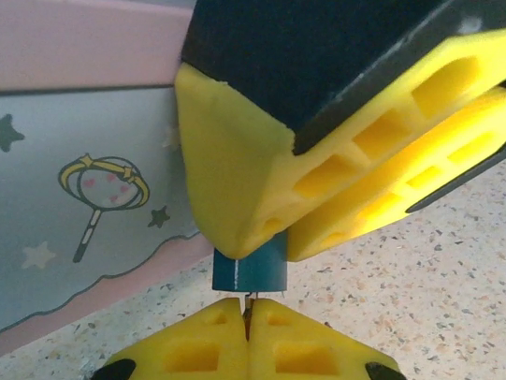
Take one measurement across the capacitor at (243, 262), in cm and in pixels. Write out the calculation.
True size ≈ 1.8 cm
Edge pixels: (213, 264), (286, 261)
Apparent size = √((286 − 213)² + (264 − 261)²) = 73 px
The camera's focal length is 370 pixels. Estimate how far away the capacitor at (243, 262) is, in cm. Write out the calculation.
Depth = focal length × true size / apparent size = 370 × 1.8 / 73 = 9.1 cm
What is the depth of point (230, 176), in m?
0.069
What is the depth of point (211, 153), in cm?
7.2
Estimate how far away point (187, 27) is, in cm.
7.1
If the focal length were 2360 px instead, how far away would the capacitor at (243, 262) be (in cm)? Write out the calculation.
Depth = focal length × true size / apparent size = 2360 × 1.8 / 73 = 58.2 cm
